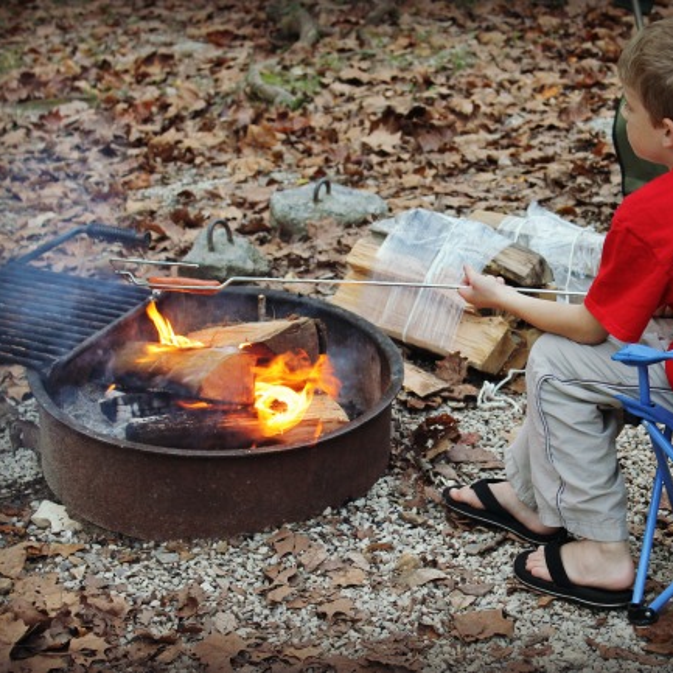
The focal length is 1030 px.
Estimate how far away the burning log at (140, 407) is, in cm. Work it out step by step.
Edges: (99, 406), (173, 406)
Real size ≈ 25.4 cm
Size in pixels = 173 - 99 = 74 px
Depth = focal length * real size / size in pixels = 1030 * 25.4 / 74 = 353.5 cm
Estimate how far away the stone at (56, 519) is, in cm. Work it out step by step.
Edges: (34, 509), (81, 527)
Real size ≈ 16.2 cm
Size in pixels = sqrt((81 - 34)^2 + (527 - 509)^2) = 50 px
Depth = focal length * real size / size in pixels = 1030 * 16.2 / 50 = 333.7 cm
